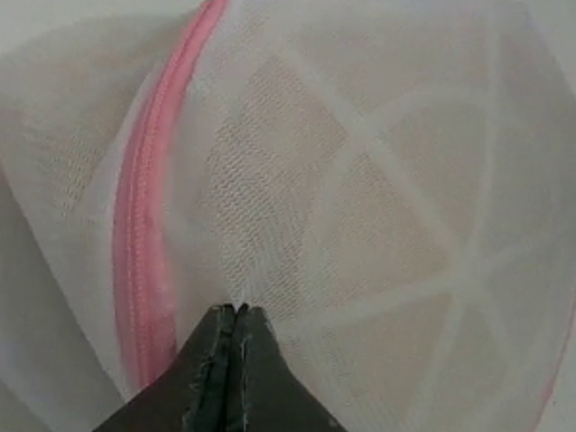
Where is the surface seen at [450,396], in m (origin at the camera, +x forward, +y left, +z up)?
(0.178, -0.038, -0.043)

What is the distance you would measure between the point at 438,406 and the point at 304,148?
70mm

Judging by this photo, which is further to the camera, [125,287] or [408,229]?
[408,229]

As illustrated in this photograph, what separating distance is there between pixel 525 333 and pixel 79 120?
0.124 meters

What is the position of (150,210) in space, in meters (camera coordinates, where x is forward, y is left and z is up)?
(0.144, 0.026, 0.001)

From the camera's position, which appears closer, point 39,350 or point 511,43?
point 511,43

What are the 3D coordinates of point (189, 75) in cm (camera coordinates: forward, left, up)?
(15.0, 2.0, 2.8)

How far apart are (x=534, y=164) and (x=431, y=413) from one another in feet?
0.231

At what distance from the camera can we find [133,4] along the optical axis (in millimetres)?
304

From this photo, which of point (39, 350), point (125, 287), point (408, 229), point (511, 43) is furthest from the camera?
point (39, 350)

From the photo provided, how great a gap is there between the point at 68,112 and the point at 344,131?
6.7cm

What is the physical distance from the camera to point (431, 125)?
173 mm

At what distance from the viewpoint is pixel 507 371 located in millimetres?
191

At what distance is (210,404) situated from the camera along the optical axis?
0.311 feet

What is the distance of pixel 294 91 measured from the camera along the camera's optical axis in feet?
0.513

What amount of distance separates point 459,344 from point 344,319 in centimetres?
3.5

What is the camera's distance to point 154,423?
88 mm

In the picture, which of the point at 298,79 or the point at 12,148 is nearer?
the point at 298,79

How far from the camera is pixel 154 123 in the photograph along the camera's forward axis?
146 mm

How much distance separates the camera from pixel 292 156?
0.154 meters

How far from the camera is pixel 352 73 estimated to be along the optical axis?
0.537 ft

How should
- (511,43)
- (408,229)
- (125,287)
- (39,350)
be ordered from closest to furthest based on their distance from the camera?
(125,287)
(408,229)
(511,43)
(39,350)

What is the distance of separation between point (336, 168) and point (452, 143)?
0.034 meters
